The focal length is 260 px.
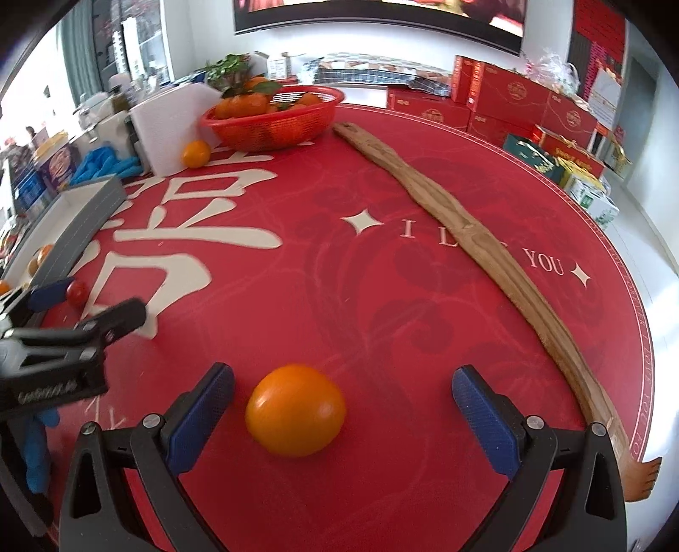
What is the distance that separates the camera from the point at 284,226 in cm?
17.5

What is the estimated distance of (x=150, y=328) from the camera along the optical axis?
0.418 ft

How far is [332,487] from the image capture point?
0.086 meters

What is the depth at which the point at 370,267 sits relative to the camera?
15.3cm

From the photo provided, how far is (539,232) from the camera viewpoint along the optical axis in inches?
7.16

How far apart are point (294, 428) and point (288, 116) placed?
0.801ft

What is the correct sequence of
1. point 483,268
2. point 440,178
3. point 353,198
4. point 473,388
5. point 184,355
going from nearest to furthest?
point 473,388 < point 184,355 < point 483,268 < point 353,198 < point 440,178

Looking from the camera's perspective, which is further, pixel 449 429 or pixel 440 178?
pixel 440 178

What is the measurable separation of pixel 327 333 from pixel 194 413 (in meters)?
0.074

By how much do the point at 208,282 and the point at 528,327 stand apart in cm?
19.7

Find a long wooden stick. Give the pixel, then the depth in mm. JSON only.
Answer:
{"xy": [467, 237], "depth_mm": 159}

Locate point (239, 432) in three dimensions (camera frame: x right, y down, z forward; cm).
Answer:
(-4.6, 6.4, 9.8)

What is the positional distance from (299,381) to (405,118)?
1.317 feet

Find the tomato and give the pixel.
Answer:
[76, 292]

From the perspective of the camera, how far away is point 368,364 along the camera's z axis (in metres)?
0.119

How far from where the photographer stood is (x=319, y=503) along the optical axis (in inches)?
3.20

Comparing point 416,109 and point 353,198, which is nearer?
point 353,198

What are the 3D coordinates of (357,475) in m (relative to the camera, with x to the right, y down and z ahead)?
(0.007, 0.077, 0.089)

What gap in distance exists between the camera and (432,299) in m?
0.141

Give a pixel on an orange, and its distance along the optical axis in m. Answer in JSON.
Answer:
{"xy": [294, 414], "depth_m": 0.078}
